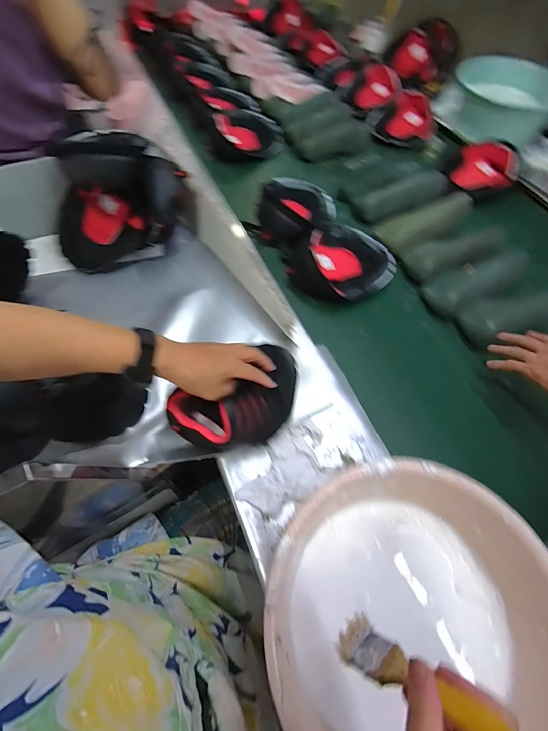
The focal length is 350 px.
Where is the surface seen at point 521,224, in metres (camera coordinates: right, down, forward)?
(0.604, -0.343, 0.850)

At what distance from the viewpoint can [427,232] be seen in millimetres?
804

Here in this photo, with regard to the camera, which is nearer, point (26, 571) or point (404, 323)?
point (26, 571)

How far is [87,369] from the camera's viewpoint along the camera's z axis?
14.74 inches

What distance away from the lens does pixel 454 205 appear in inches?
33.17

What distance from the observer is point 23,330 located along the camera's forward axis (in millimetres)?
320

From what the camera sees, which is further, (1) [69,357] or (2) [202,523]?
(2) [202,523]

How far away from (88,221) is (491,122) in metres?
1.25

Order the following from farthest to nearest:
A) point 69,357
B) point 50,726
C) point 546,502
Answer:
1. point 546,502
2. point 69,357
3. point 50,726

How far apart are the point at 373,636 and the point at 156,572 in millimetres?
272

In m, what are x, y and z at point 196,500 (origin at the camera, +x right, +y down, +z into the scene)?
(-0.130, 0.225, 0.580)

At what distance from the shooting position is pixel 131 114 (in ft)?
3.37

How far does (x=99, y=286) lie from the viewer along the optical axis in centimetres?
69.7

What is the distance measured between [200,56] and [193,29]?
0.23 metres

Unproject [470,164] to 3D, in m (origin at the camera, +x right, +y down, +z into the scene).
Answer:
(0.546, -0.559, 0.972)

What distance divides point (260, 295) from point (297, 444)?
0.27 metres

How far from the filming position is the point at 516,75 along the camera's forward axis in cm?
106.1

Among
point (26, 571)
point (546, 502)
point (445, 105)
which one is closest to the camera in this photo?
point (26, 571)

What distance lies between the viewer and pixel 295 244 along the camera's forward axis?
0.77 meters

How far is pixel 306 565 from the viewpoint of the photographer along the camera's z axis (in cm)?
44.1

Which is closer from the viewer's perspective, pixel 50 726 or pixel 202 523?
pixel 50 726

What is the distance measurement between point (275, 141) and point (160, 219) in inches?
22.32

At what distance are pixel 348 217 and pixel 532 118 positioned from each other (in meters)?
0.71
